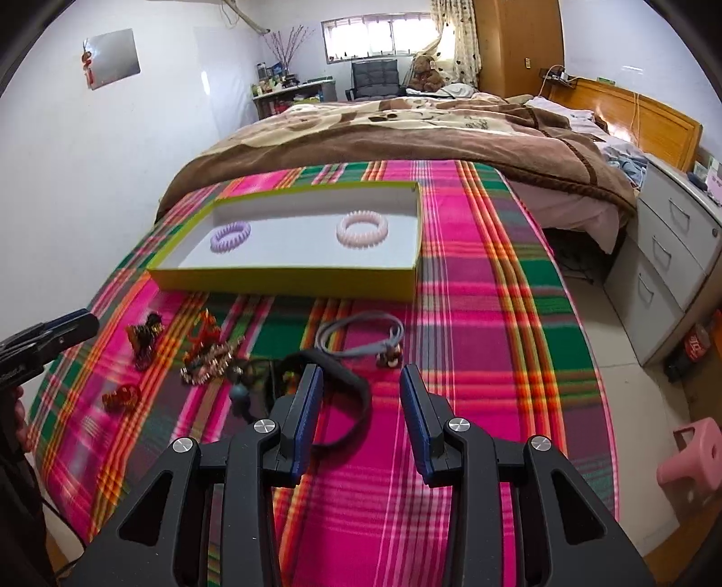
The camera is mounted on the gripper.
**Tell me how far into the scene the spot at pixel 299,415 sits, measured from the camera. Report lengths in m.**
0.086 m

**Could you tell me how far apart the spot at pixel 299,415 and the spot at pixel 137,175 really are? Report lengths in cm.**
180.4 cm

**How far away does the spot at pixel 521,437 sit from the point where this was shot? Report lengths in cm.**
12.3 cm

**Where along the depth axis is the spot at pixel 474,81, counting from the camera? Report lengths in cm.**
188.5 cm

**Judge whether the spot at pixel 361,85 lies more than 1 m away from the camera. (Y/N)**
Y

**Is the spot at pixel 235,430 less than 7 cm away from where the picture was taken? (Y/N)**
N

